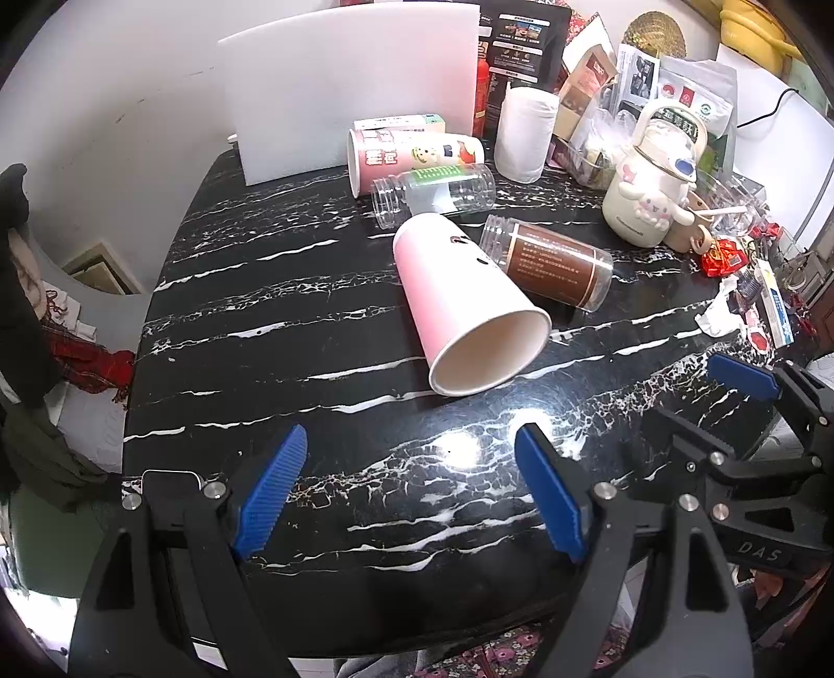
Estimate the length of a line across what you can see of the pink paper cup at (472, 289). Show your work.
True size ≈ 13.4 cm
Edge pixels: (453, 222), (500, 384)
Size in pixels = √((500 - 453)² + (384 - 222)²) = 169 px
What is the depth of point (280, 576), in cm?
16.2
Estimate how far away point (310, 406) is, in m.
0.234
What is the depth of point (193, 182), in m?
0.548
